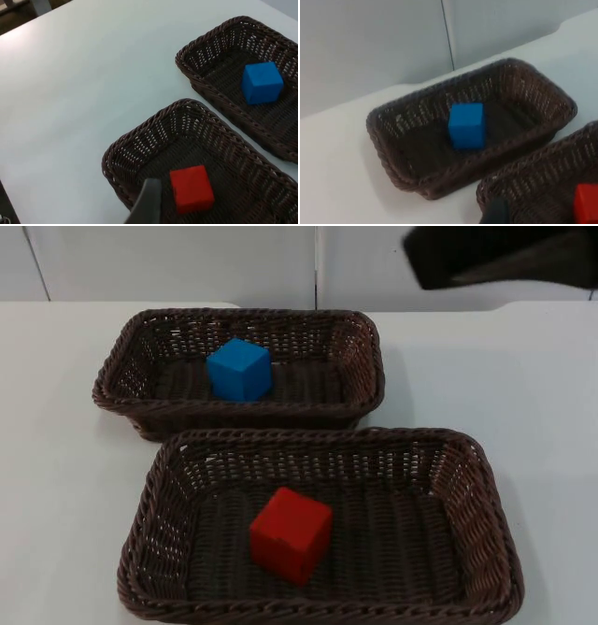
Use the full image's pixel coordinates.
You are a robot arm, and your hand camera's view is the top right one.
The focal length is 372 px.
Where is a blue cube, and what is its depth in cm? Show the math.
Location: (467, 125)
Edges: (466, 103), (466, 150)
Apparent size = 150 - 103 = 47 px
Actual size ≈ 7.3 cm
Distance = focal length · actual size / apparent size = 372 · 7.3 / 47 = 57.8 cm
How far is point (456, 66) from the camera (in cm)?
81.9
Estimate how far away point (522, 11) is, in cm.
82.9
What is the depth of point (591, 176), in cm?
53.4
